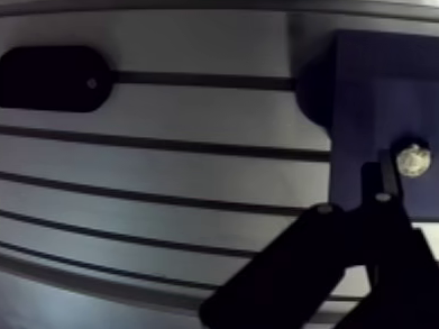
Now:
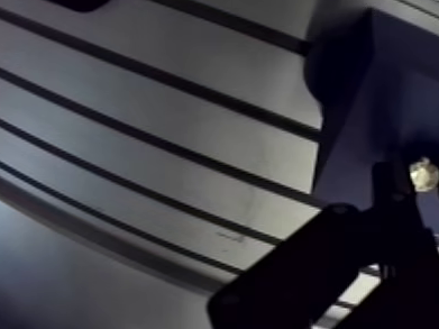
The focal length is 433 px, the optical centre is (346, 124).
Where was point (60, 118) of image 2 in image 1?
[101, 206]
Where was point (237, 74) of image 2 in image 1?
[240, 124]
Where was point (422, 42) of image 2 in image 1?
[386, 48]
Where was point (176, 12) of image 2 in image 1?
[169, 87]
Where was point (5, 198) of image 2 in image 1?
[74, 289]
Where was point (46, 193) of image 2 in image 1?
[110, 274]
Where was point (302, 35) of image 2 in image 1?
[287, 73]
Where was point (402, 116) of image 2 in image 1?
[380, 126]
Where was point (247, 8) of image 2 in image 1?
[228, 65]
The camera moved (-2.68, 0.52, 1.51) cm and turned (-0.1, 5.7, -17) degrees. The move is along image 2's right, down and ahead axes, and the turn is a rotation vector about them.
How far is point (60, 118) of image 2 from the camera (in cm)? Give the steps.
In image 1: (101, 206)
Lens distortion: too large to triangulate
Depth ≈ 26.9 cm
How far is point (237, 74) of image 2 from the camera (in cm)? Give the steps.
In image 1: (240, 124)
Lens distortion: small
With the camera's turn undone = (240, 124) rotated by (0.1, -5.7, 17) degrees = (199, 85)
Parallax in x = 199 - 237 = -38 px
Pixels from centre = 199 - 346 = -147 px
Depth = (focal length · move right - pixels from centre · move ahead) / parallax = (433 · (-2.68) - (-147) · 1.51) / (-38) = (-1160.44 - (-221.97)) / (-38) = -938.47 / (-38) = 24.7 cm
